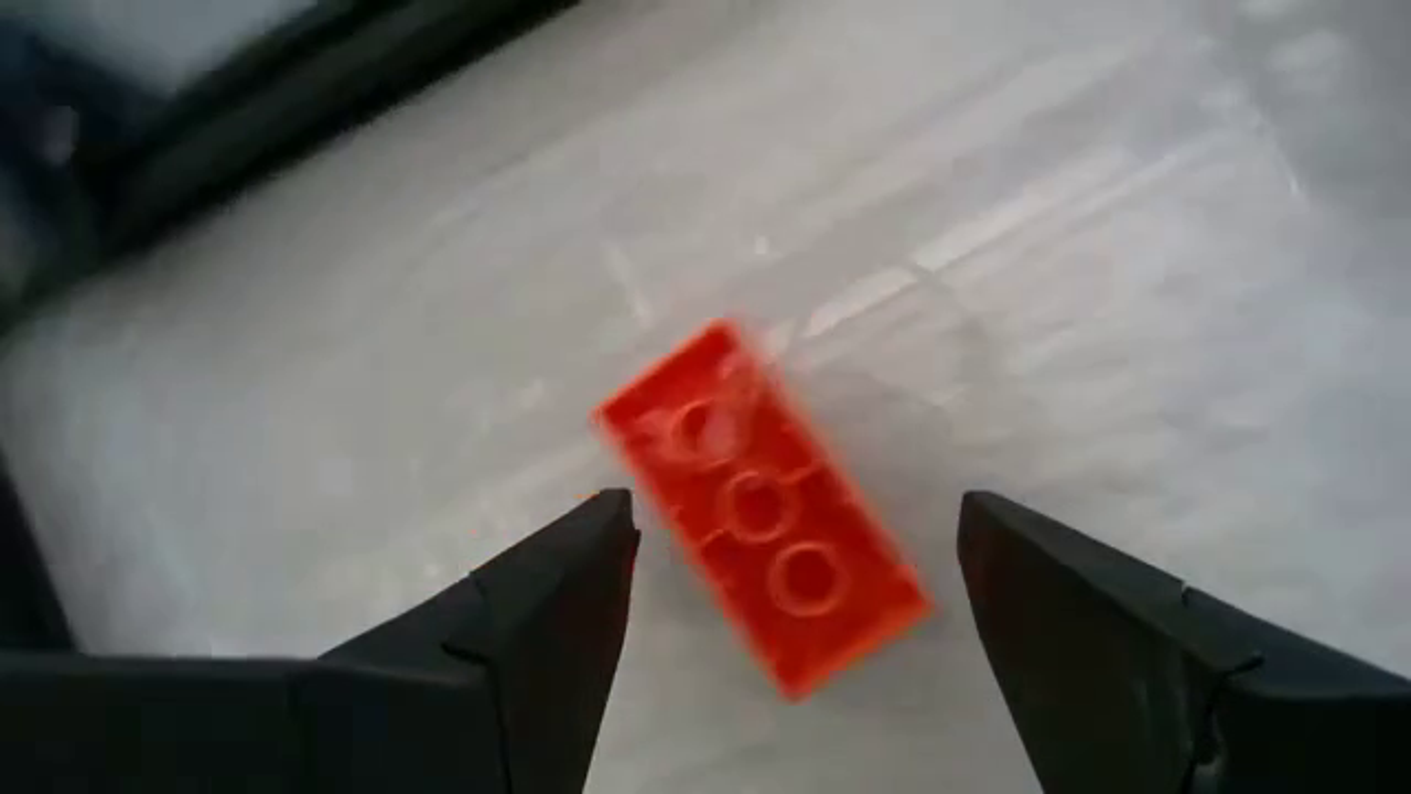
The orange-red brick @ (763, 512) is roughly 1.2 inches across.
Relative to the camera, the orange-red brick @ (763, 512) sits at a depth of 5.1 inches.
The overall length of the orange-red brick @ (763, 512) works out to 2.5 inches.
